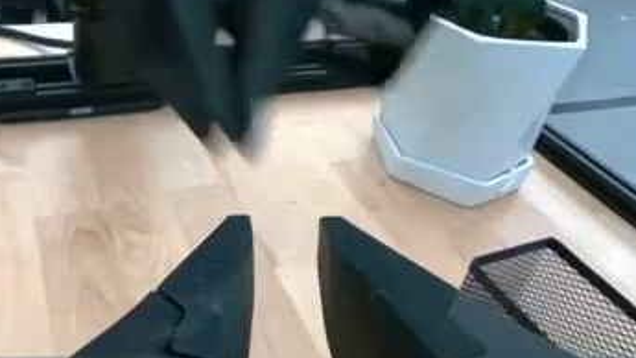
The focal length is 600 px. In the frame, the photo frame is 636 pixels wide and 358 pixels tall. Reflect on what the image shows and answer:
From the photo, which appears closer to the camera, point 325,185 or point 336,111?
point 325,185

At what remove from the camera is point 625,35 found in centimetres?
341.4

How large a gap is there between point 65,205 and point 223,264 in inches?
13.84

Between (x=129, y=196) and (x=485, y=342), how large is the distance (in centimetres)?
38.3

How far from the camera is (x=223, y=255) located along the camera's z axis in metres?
0.085

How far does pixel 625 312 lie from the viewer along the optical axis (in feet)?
0.919

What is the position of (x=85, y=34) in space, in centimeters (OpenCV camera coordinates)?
(-19.1, -11.9, 46.1)

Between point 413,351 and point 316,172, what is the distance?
421 millimetres

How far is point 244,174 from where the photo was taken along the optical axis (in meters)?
0.465

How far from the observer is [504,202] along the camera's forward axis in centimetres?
50.7

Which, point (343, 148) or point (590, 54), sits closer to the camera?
point (343, 148)

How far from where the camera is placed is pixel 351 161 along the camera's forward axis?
509 mm

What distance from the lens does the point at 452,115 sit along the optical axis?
448 millimetres

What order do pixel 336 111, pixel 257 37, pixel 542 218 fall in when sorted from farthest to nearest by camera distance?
pixel 336 111 → pixel 542 218 → pixel 257 37

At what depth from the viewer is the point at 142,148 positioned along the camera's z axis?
1.522 feet

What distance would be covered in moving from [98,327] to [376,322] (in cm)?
28.7

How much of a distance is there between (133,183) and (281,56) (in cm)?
27.2

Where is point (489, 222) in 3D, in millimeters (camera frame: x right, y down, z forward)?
(126, 32, 480)

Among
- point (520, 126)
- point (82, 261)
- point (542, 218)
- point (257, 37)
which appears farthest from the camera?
point (542, 218)

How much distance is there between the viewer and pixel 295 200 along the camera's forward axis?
45.3 centimetres

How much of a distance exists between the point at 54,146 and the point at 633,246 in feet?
1.473

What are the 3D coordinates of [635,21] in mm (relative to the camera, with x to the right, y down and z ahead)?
(1784, -909, 3645)

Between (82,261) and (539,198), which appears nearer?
(82,261)
